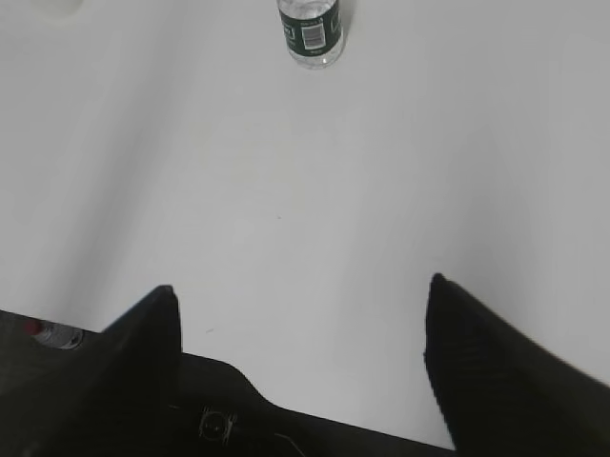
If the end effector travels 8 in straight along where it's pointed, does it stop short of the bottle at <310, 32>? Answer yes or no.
Yes.
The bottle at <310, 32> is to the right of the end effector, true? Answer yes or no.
Yes.
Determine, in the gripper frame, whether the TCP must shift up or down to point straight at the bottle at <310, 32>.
Up.
